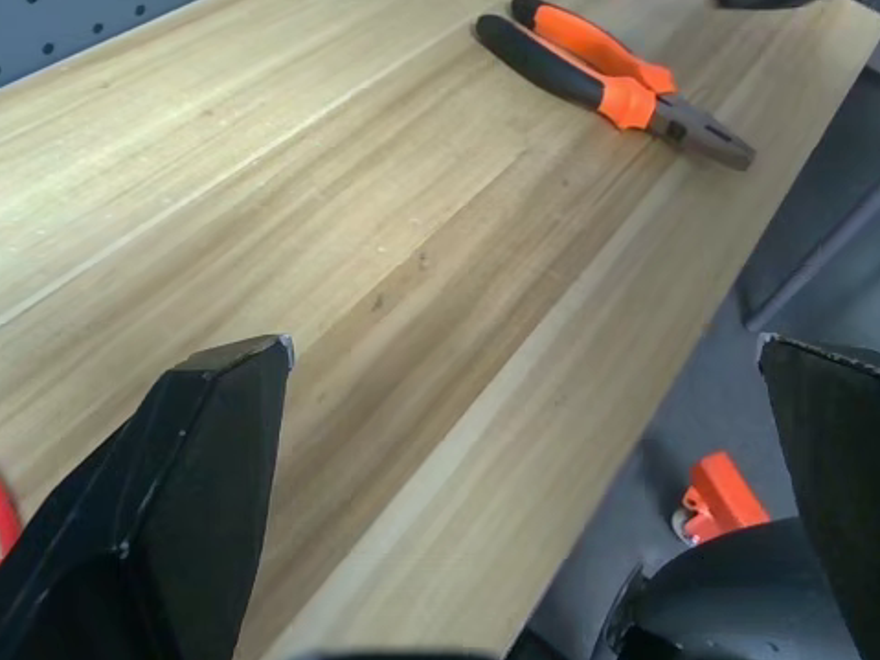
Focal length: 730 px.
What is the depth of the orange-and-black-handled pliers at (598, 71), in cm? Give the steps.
Real size ≈ 15.1 cm
Endpoints: (488, 15), (753, 150)
Size in the image = √((753 − 488)² + (150 − 15)²) = 297 px
Distance from the camera = focal length × real size ÷ size in the image = 730 × 15.1 ÷ 297 = 37.1 cm
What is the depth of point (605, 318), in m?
0.29
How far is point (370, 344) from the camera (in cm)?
26.3
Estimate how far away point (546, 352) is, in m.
0.28
